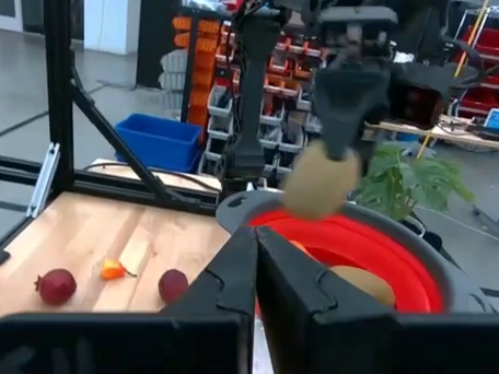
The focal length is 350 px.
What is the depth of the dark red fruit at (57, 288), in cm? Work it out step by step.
Physical size ≈ 4.8 cm
Edge pixels: (48, 271), (64, 302)
Size in pixels = √((64 − 48)² + (302 − 271)²) = 35 px
Depth = focal length × physical size / size in pixels = 350 × 4.8 / 35 = 48.0 cm
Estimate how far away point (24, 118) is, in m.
3.354
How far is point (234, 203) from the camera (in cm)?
37.3
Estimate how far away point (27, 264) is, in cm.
55.1
